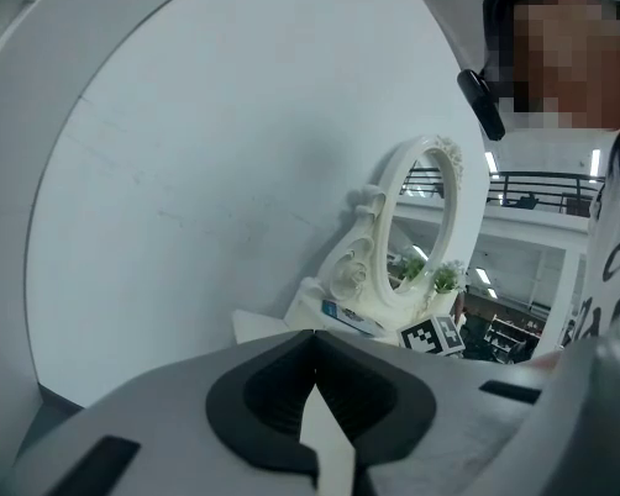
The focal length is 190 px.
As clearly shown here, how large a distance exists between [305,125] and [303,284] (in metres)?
0.40

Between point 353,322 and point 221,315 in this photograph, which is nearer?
point 353,322

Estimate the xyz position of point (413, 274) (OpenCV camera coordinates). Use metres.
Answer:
(0.456, 0.120, 0.762)

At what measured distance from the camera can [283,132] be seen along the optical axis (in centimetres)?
40.4

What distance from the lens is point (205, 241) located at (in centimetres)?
39.1

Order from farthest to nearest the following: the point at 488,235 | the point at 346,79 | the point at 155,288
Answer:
the point at 488,235 > the point at 346,79 > the point at 155,288

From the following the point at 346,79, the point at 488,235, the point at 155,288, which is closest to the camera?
the point at 155,288

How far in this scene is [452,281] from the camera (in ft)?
2.02

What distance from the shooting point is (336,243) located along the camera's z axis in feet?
1.75

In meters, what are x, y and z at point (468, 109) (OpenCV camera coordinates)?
(0.973, -0.851, 0.763)

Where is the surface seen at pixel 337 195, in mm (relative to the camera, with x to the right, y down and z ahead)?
(77, -146, 502)

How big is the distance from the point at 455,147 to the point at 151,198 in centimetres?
100.5

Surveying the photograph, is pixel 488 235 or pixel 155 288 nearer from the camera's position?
pixel 155 288

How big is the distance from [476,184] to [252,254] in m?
1.35

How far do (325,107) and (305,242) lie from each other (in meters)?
0.37

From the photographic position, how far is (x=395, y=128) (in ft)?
1.76

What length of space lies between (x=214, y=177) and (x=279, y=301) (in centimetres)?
35.2

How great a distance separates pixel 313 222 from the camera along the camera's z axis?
49.0cm

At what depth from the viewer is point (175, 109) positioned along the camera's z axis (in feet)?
0.97

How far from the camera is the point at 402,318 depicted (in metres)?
0.67

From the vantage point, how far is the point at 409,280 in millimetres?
764

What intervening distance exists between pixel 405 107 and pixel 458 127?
49.7 centimetres

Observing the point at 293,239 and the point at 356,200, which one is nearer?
the point at 293,239
